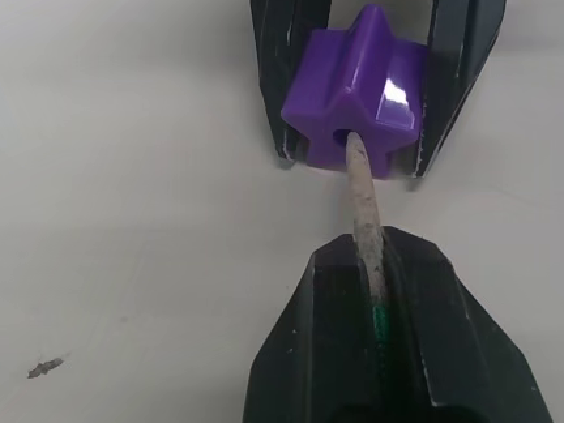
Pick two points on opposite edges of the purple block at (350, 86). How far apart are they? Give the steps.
Actual size ≈ 3.0 cm
Edges: (295, 76), (422, 99)
Apparent size = sqrt((422 - 295)^2 + (99 - 76)^2) = 129 px
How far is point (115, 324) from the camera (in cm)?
11.5
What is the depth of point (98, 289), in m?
0.120
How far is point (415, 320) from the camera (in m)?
0.065
